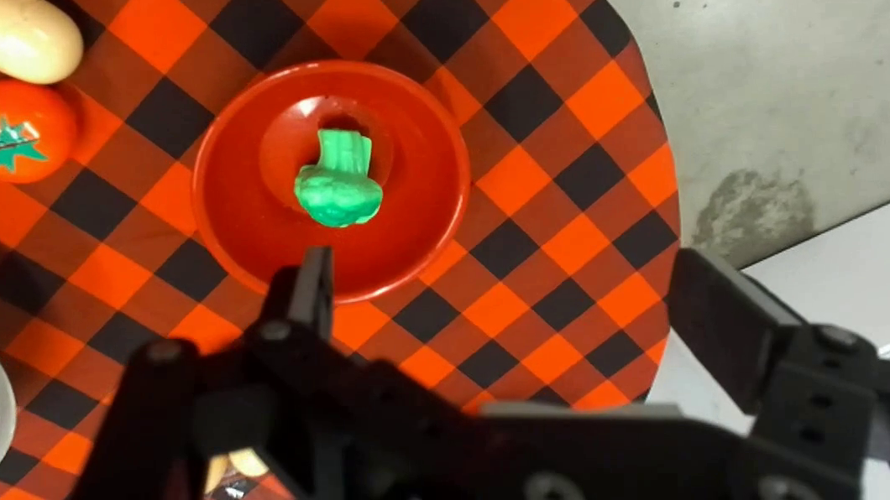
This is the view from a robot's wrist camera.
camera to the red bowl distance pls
roughly 15.8 inches
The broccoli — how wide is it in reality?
roughly 1.8 inches
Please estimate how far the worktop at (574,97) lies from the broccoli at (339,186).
roughly 6.8 inches
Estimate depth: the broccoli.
roughly 14.4 inches
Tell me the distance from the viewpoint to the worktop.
roughly 16.2 inches
